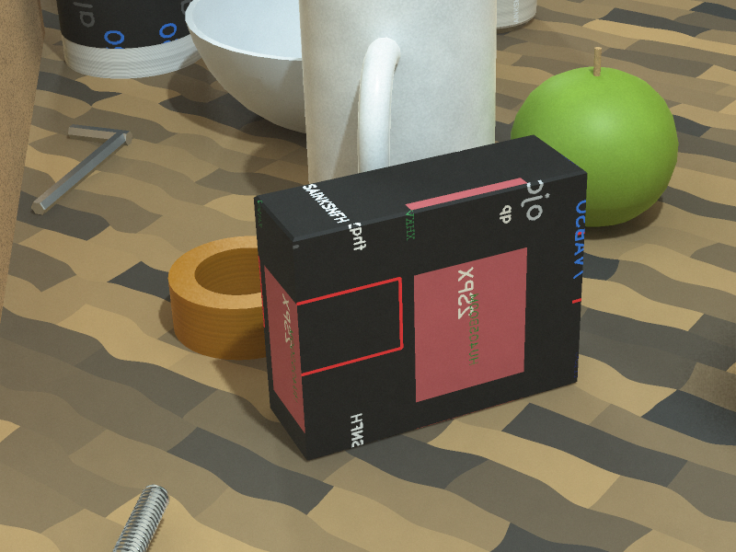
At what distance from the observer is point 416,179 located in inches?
15.79

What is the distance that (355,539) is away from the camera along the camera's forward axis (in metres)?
0.378

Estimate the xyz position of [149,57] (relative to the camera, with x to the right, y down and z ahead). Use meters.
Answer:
(-0.103, -0.103, 0.672)

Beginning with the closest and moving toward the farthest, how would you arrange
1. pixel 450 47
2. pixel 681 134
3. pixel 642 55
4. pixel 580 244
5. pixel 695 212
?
pixel 580 244 → pixel 450 47 → pixel 695 212 → pixel 681 134 → pixel 642 55

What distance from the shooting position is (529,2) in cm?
71.1

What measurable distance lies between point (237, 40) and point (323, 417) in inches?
11.22

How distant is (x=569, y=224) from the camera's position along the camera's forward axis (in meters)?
0.409

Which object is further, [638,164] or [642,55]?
[642,55]

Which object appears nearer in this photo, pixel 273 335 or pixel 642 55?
pixel 273 335

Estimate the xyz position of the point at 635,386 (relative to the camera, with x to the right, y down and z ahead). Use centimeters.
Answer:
(8.2, 3.4, 43.6)

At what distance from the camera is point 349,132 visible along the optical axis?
474 mm

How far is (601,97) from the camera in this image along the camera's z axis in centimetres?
49.8

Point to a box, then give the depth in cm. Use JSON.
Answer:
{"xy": [420, 291], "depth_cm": 39.7}

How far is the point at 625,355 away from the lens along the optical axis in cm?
45.1

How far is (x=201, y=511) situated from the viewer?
390 millimetres

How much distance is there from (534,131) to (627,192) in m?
0.039

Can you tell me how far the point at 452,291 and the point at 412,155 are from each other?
0.084m

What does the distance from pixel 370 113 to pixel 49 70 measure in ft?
0.995
